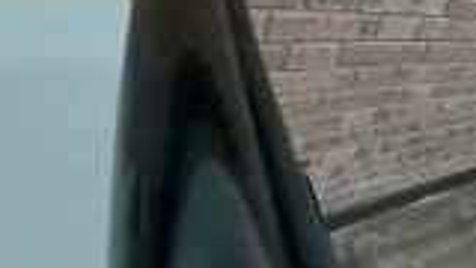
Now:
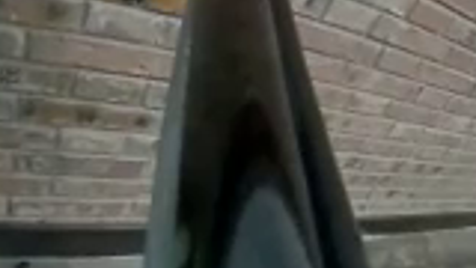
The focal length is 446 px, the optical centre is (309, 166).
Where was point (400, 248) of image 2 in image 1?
[461, 201]
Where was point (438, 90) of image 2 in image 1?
out of view
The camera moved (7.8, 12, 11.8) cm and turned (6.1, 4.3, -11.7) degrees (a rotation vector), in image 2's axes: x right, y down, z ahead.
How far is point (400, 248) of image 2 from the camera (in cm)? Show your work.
In image 1: (461, 201)
Lens distortion: small
Without the rotation = (461, 201) rotated by (-6.1, -4.3, 11.7) degrees = (412, 275)
Shift in y = 275 - 248 = 27 px
Pixels from centre = 275 - 166 = 109 px
Depth = (focal length * move down - pixels from centre * move ahead) / shift = (446 * 12 - 109 * 11.8) / 27 = (5352 - 1286.2) / 27 = 4065.8 / 27 = 150.6 cm
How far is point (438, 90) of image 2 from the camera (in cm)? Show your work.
In image 1: out of view, so can't triangulate
Estimated depth: about 103.8 cm
